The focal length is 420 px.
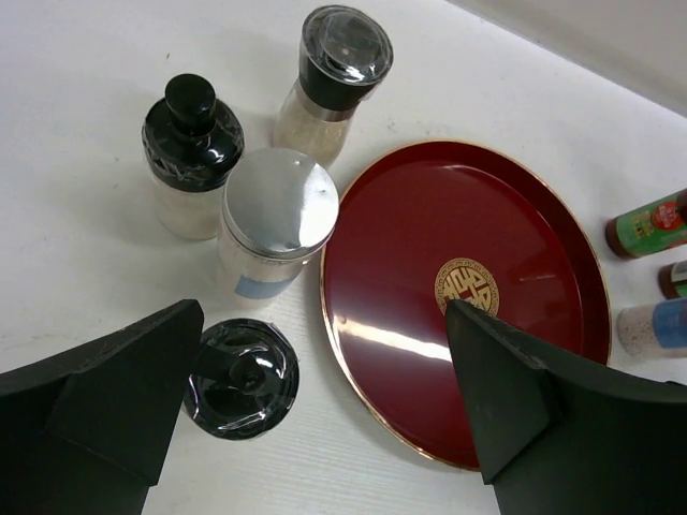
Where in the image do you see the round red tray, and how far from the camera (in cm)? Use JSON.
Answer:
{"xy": [429, 236], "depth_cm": 40.2}

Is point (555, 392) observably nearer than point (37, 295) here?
Yes

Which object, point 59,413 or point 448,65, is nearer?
point 59,413

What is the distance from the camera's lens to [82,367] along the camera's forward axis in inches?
3.40

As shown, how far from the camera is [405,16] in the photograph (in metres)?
0.480

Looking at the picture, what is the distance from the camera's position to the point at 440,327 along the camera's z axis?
379mm

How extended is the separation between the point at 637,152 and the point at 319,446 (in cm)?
54.1

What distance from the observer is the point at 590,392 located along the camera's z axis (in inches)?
2.67

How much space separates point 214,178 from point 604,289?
392mm

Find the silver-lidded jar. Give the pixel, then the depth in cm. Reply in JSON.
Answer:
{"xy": [274, 231], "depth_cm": 20.8}

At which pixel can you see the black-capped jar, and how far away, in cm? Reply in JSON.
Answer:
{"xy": [238, 378], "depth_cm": 21.1}

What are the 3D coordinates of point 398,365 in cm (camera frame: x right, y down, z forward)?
(5.4, 8.7, 35.7)

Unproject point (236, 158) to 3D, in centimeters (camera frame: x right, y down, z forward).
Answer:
(-6.1, -6.5, 25.9)

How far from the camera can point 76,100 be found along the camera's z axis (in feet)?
1.117

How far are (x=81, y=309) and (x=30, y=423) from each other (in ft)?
0.877

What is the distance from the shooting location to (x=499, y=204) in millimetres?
439

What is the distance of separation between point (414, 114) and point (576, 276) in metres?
0.244

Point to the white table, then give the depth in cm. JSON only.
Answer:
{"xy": [86, 86], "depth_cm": 34.6}

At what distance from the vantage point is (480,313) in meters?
0.126

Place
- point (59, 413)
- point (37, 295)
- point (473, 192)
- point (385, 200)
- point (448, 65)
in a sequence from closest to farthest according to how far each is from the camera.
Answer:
point (59, 413)
point (37, 295)
point (385, 200)
point (473, 192)
point (448, 65)

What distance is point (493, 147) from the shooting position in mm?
464
